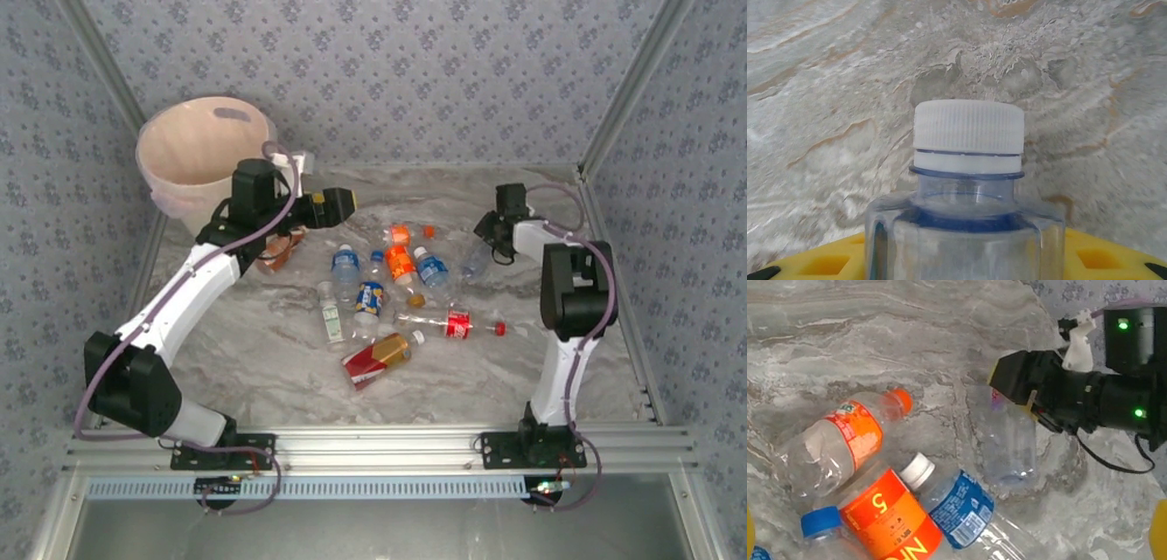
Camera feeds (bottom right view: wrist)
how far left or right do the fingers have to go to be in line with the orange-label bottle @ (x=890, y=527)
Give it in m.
Left 0.047 m.
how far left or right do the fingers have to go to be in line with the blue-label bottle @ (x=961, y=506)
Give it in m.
Right 0.011 m.
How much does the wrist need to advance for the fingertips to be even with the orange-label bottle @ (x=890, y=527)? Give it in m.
Approx. 0.169 m.
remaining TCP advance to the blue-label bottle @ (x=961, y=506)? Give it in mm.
Approx. 209 mm.
